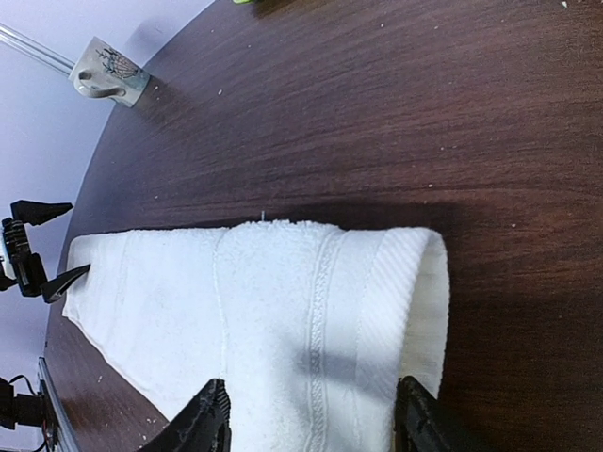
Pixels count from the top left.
whats closer to the camera point 320,201 or point 331,57 The nearer to the camera, of point 320,201 and point 331,57, is point 320,201.
Between point 101,332 and point 95,55, what's closest to the camera? Between point 95,55 and point 101,332, the nearer to the camera turns out to be point 101,332.
need distance point 431,121 to point 550,389 In the real scene, point 431,121 and point 550,389 are separated by 112 millimetres, point to point.
Quick one: depth of point 494,418? The distance between the lens and point 494,418 is 76 millimetres.
depth check: point 431,121 beyond point 550,389? (Y/N) Y
how far apart point 494,418 and point 331,57 Going straight from point 494,418 to point 331,57 covers 202 millimetres.
